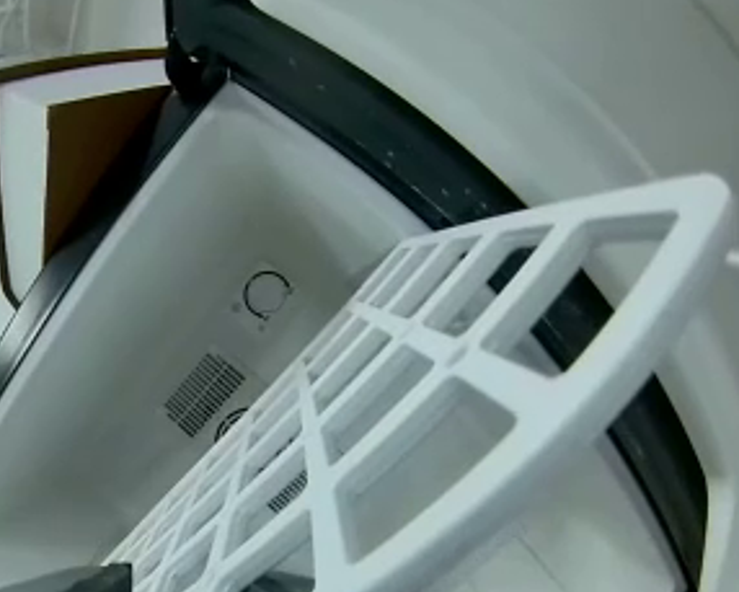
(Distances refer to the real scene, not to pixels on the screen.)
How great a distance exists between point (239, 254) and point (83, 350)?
181 millimetres

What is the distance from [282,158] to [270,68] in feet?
0.215

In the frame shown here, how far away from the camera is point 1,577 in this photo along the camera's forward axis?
14.5cm

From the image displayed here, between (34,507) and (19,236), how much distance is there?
25.4 cm

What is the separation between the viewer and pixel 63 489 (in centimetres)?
26.5

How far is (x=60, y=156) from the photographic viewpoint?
0.406 ft

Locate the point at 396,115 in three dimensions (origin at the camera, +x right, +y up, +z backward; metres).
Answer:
(0.010, 0.054, -0.121)

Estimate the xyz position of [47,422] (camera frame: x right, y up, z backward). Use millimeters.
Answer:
(-210, -82, -189)

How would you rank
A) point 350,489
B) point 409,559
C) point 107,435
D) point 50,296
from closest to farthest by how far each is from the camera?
point 409,559
point 350,489
point 50,296
point 107,435

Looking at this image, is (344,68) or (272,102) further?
(272,102)

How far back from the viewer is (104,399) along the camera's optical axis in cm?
27.6

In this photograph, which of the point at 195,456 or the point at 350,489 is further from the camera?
the point at 195,456

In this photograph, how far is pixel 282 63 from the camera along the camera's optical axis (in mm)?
123

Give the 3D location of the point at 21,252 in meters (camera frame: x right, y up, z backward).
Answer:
(-0.177, 0.033, -0.153)

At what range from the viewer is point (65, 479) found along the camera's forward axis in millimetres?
274

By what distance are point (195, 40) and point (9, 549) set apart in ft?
1.182

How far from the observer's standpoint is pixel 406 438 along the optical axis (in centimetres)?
8.7

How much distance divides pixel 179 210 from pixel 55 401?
0.150 meters

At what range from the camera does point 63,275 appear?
0.150 meters

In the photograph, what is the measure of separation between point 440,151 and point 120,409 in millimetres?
360

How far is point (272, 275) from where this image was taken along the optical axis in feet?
1.179

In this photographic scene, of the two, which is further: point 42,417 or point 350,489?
point 42,417

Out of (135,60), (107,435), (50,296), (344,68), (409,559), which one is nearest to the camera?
(409,559)
